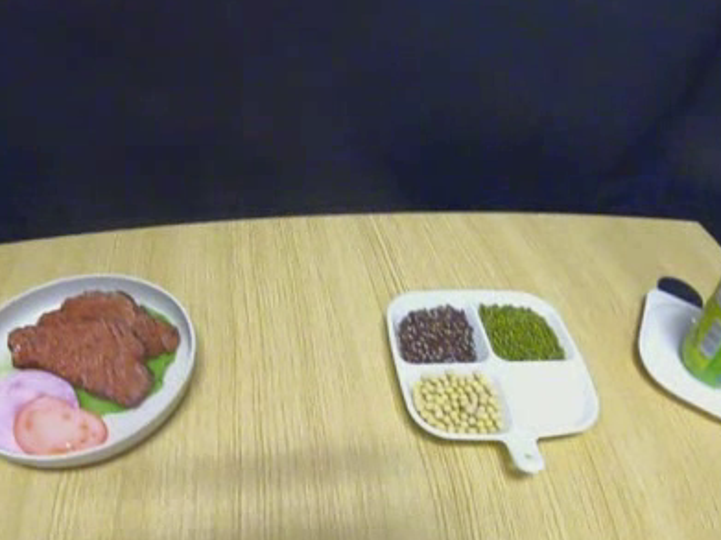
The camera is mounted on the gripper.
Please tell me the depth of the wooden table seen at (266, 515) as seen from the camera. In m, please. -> 0.357 metres
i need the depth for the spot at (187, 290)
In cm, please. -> 55.0 centimetres
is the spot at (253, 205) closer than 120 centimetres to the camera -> yes
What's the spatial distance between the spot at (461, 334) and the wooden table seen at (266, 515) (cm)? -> 23.6 centimetres
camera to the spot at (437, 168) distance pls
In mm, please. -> 727 millimetres
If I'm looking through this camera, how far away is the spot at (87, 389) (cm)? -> 41.7 centimetres
